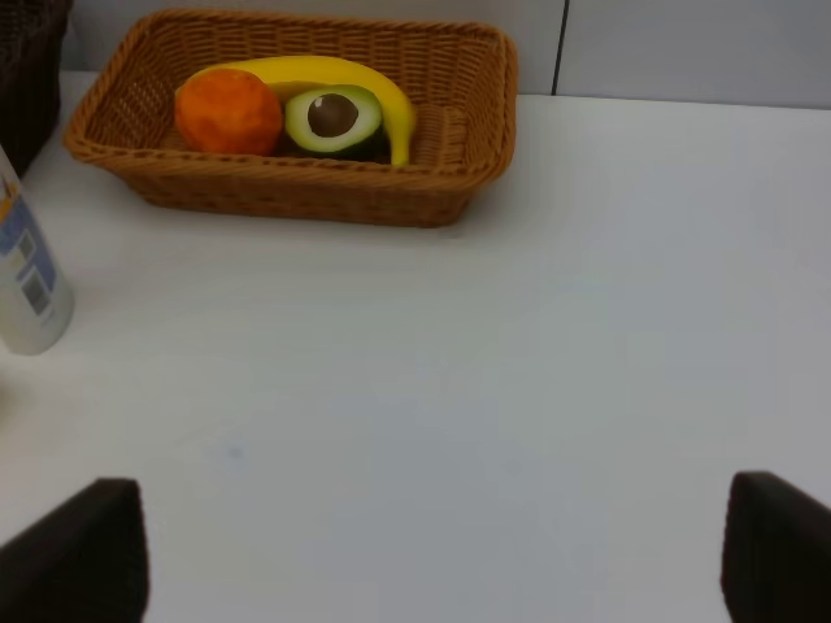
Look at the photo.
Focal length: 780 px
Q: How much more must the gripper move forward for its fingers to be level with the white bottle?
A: 0.333 metres.
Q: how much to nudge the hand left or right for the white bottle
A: Left 0.224 metres.
